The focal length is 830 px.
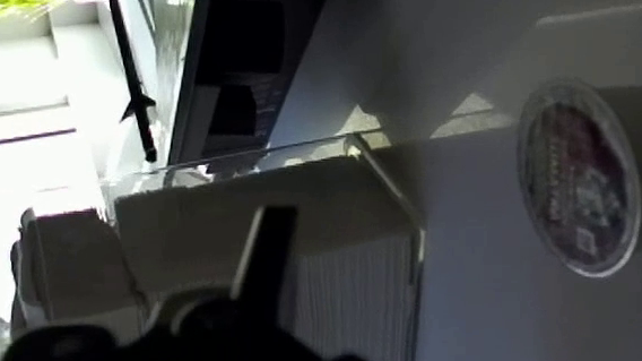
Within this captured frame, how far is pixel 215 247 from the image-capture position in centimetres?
39.7

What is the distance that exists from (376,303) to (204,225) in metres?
0.097

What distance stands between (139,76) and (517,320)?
79.7 centimetres

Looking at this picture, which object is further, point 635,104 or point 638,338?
point 638,338

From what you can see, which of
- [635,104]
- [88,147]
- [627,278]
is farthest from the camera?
[88,147]

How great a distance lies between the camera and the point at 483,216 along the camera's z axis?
13.95 inches

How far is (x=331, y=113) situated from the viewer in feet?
1.703

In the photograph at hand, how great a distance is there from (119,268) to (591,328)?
20.9 cm

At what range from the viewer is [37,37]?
2.094m

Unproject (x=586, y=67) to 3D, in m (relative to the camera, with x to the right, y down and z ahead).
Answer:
(0.087, -0.037, 0.268)

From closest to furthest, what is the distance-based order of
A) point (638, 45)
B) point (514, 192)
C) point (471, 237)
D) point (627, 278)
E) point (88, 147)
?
point (638, 45) < point (627, 278) < point (514, 192) < point (471, 237) < point (88, 147)

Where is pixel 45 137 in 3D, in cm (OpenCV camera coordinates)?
(-59.5, -9.5, 183.3)

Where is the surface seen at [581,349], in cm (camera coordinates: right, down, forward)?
(9.6, 6.2, 30.3)

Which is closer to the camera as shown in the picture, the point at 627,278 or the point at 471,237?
the point at 627,278

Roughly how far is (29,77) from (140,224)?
1.679 meters

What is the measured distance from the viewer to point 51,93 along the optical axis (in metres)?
1.909

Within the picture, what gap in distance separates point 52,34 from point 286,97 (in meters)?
1.571

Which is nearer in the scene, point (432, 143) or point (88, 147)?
point (432, 143)

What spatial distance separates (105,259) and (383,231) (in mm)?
132

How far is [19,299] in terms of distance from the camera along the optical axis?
1.243ft

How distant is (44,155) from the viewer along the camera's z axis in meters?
1.793

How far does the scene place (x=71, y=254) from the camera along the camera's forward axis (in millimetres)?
392

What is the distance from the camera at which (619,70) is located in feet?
0.827
